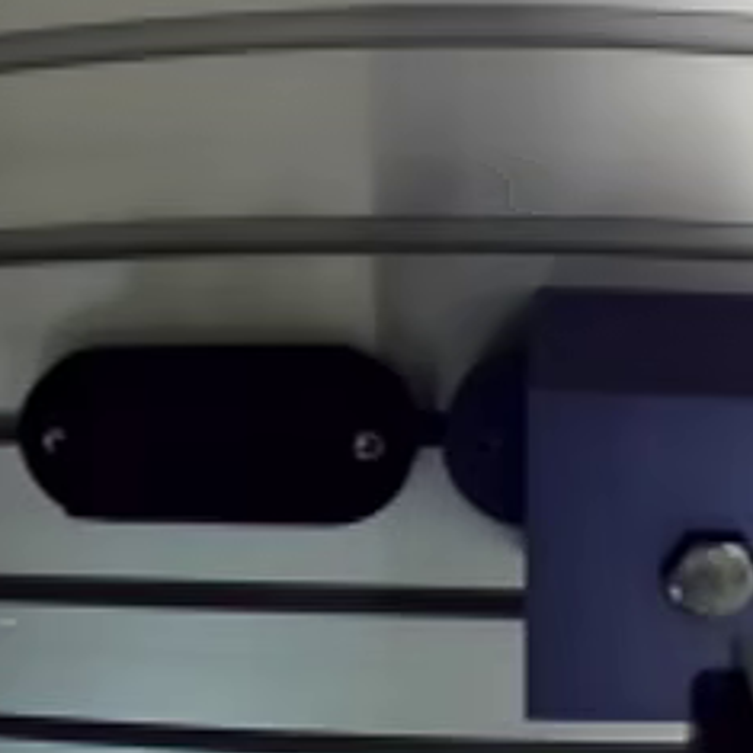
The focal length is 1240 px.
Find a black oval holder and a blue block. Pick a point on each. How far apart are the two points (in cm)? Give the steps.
Black oval holder: pixel (216, 434), depth ~ 29.1 cm
Blue block: pixel (636, 479), depth ~ 23.5 cm
Difference across the image ~ 9.9 cm
Depth difference = 29.1 - 23.5 = 5.6 cm
Total distance = sqrt(difference across the image**2 + depth difference**2) = sqrt(9.9**2 + 5.6**2) = 11.4 cm
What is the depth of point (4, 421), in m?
0.31
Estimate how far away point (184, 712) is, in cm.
34.9
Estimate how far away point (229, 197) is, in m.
0.28
